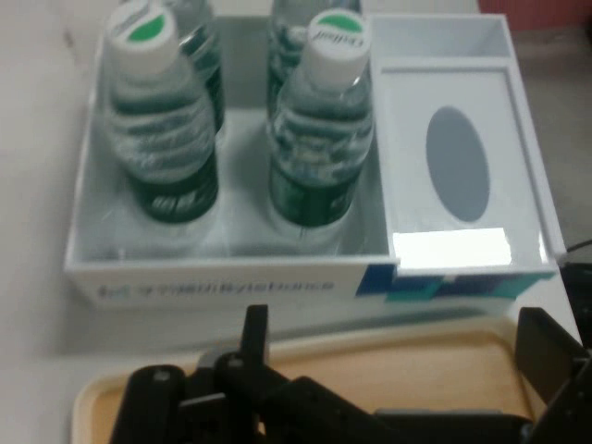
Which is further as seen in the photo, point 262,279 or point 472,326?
point 472,326

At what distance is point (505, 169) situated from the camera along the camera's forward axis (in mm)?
379

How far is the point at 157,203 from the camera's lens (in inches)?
14.07

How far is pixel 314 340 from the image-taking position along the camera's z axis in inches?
14.98

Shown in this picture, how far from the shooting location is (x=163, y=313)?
1.293 feet

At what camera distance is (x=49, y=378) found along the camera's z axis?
370 mm

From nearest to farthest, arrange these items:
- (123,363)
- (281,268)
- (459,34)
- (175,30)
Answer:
(175,30)
(281,268)
(123,363)
(459,34)

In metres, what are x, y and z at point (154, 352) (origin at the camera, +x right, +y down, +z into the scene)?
(-0.097, 0.089, 0.381)

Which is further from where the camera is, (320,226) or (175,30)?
(320,226)

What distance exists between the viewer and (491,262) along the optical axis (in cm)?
35.2

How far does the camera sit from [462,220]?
0.361 meters

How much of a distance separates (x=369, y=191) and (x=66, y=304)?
0.739ft

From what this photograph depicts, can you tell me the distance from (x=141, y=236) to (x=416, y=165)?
0.675 feet

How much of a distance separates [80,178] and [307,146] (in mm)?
146

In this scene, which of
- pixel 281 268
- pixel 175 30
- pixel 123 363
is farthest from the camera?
pixel 123 363

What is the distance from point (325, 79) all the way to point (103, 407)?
0.248m

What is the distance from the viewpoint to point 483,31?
0.439 metres

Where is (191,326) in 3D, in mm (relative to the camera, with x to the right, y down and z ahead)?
(-74, 73, 392)

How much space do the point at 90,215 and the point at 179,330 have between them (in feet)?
0.324

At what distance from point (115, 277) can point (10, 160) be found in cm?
17.4

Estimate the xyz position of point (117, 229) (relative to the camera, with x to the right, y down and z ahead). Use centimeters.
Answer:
(-13.3, 0.6, 41.8)

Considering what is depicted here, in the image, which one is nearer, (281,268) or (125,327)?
(281,268)

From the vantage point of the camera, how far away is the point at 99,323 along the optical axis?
38.8cm
